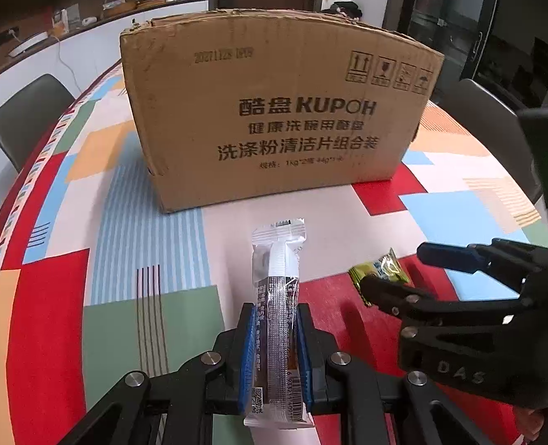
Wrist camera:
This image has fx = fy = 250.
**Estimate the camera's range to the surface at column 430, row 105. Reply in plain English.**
The surface at column 430, row 105 appears at a camera distance of 47.5 cm.

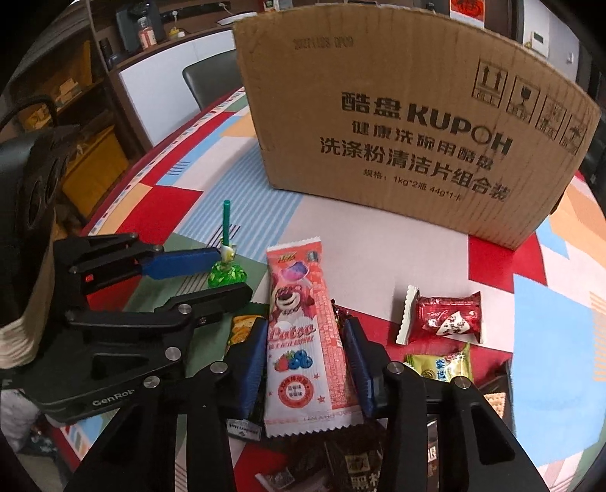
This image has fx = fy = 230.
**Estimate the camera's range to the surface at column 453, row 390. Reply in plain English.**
The surface at column 453, row 390 appears at a camera distance of 6.2 cm.

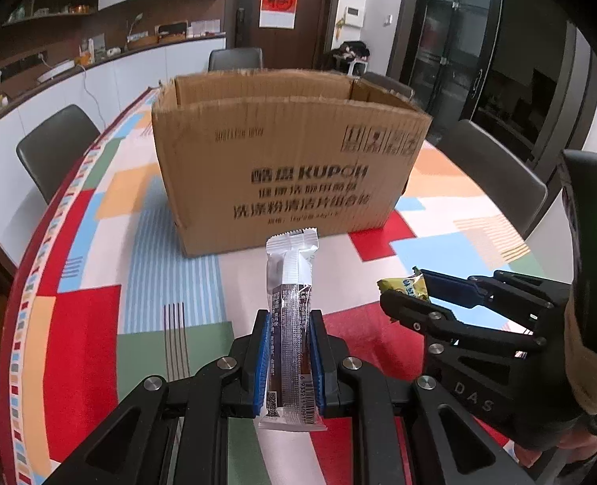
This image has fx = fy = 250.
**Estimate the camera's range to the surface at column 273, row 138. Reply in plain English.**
The surface at column 273, row 138 appears at a camera distance of 16.0 cm.

